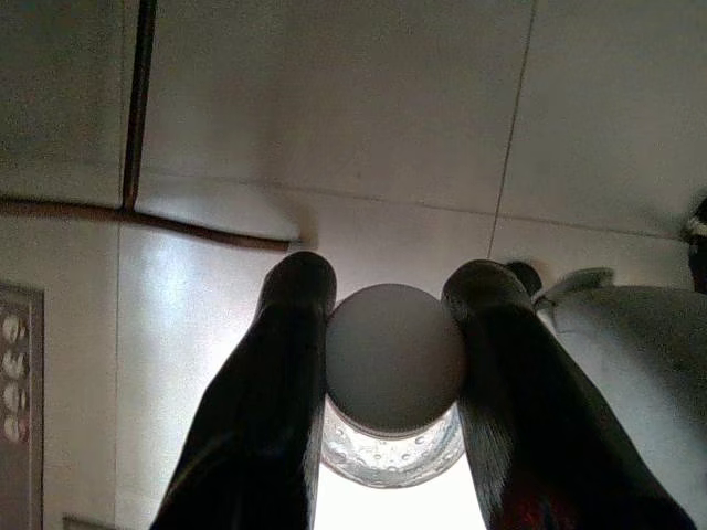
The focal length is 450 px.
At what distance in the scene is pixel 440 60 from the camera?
1.857 ft

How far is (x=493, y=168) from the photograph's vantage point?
0.575 meters

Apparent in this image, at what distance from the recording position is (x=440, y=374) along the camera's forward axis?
0.080 metres

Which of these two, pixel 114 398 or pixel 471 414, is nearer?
pixel 471 414

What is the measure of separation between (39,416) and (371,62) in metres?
0.908

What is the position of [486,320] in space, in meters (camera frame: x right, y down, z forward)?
(0.022, 0.011, 0.076)

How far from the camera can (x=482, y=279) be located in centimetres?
9.0

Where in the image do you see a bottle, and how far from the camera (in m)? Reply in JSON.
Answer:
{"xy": [396, 359], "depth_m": 0.081}

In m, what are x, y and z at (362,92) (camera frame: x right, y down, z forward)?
(0.007, -0.219, 0.592)

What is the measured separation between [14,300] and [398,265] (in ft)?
2.388

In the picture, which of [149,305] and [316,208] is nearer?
[316,208]

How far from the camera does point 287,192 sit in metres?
0.639

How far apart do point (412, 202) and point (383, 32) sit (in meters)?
0.220

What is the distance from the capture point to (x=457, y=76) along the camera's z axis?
565mm

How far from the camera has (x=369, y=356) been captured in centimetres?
8.2

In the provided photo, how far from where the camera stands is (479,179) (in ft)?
1.906

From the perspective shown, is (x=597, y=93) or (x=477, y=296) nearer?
(x=477, y=296)

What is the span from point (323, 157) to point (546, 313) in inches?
16.67
